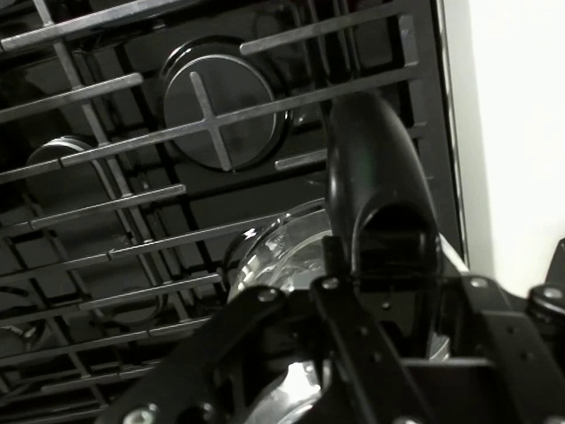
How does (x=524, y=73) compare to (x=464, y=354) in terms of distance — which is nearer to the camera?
(x=464, y=354)

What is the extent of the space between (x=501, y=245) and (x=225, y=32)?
0.355 m

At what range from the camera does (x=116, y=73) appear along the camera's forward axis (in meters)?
0.422

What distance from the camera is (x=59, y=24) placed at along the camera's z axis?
35.7cm

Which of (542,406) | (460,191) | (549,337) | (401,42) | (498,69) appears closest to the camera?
(542,406)

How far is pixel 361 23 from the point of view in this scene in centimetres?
34.6

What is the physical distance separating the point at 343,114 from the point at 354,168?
35 mm

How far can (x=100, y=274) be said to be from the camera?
0.501m

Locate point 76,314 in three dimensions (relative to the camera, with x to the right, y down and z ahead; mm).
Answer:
(-240, 120, 516)

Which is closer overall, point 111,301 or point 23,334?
point 111,301

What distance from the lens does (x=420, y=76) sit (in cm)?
35.8

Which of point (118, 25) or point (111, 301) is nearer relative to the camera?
point (118, 25)

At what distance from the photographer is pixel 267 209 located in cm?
47.5

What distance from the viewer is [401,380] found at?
0.079 m

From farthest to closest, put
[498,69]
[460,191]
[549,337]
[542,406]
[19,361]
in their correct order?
[19,361]
[460,191]
[498,69]
[549,337]
[542,406]

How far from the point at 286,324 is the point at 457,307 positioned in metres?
0.050

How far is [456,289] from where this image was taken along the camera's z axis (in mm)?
126

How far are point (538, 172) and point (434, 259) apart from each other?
350 millimetres

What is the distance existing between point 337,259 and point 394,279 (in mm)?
21

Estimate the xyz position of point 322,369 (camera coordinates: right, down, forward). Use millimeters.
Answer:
(11, 42, 113)

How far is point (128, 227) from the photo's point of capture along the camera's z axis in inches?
18.60

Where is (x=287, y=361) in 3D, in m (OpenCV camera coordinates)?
(0.001, 0.042, 0.120)

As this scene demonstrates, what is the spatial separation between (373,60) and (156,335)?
0.381m
